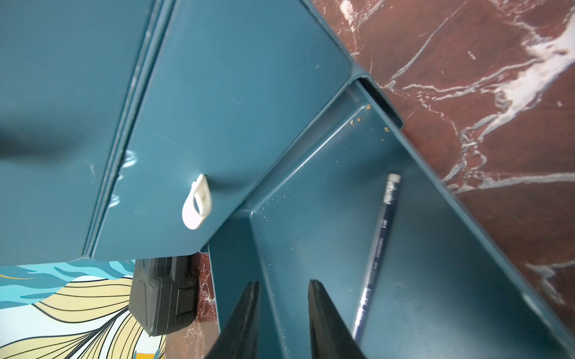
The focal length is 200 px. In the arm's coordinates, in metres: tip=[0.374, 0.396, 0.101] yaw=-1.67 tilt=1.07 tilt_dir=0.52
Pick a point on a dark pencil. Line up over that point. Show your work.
Dark pencil: at (377, 245)
Where the gripper would land: (363, 278)
Offset right in the image ≈ 0.014 m
Offset up in the image ≈ 0.021 m
Image right, in the arm's axes = (cos(yaw), sin(yaw)) = (cos(-1.67), sin(-1.67)) = (-0.099, -0.995)
Image up, in the arm's axes = (-sin(yaw), cos(yaw)) = (0.995, -0.099)
Move = offset right × image right + offset up × image up = 0.014 × (-0.099, -0.995) + 0.021 × (0.995, -0.099) = (0.020, -0.016) m
Target = tip + move = (0.374, 0.396) + (0.020, -0.016) = (0.394, 0.380) m
Distance to move = √(0.020² + (-0.016)²) = 0.026 m
Already lined up (within 0.02 m)? 0.026 ≥ 0.02, so no
